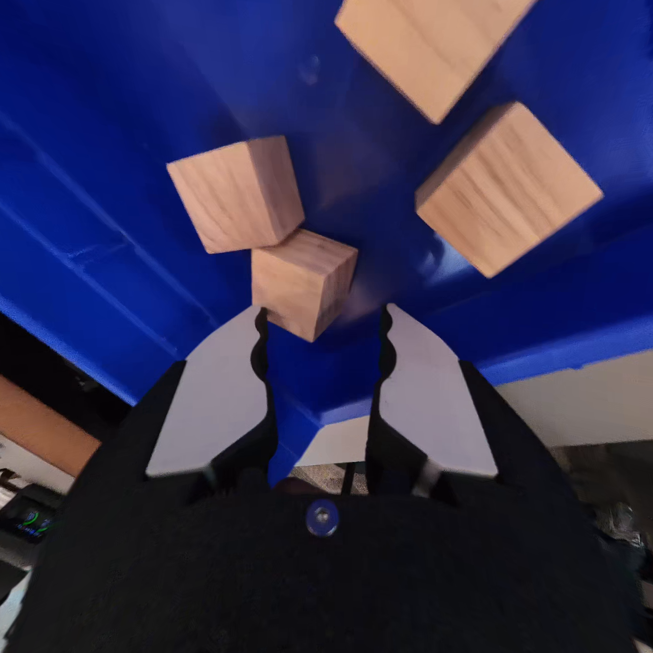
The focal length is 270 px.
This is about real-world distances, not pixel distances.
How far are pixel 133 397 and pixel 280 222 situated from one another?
9.5cm

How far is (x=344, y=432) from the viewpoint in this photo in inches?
10.46

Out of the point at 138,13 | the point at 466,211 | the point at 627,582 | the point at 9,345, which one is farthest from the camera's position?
the point at 627,582

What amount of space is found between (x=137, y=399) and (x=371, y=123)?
15.2 cm

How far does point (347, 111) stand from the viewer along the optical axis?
118 mm

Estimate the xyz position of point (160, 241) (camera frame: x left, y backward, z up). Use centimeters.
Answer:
(8.3, -13.7, 4.2)

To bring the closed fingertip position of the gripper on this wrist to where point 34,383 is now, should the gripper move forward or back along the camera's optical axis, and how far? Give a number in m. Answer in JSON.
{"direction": "forward", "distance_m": 0.107}

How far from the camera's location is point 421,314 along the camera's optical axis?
0.548ft

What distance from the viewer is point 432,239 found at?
0.457ft

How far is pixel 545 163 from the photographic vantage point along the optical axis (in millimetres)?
82

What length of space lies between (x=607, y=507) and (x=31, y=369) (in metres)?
2.22

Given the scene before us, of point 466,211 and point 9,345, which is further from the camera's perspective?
point 9,345

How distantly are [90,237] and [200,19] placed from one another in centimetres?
10.1

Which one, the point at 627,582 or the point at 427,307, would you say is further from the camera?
the point at 627,582

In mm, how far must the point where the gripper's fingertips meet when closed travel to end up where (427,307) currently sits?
65

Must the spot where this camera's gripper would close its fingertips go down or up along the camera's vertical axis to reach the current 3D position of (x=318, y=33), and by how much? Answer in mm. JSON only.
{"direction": "up", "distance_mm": 104}

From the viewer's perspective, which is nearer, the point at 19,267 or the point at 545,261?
the point at 19,267

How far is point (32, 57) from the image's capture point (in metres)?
0.12

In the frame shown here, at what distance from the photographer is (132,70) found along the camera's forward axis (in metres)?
0.13

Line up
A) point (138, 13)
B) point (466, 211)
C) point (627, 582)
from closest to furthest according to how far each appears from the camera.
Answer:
1. point (466, 211)
2. point (138, 13)
3. point (627, 582)

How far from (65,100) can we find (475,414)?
0.684 ft

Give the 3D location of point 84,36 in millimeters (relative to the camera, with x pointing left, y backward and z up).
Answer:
(112, -126, 134)

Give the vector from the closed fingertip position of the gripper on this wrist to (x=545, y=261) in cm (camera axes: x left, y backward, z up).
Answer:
(-10.6, 1.2, 2.2)

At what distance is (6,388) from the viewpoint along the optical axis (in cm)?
22.0

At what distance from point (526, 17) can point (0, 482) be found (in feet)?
1.97

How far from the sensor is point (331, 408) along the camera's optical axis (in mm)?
166

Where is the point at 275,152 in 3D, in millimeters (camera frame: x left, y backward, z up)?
(22, -120, 76)
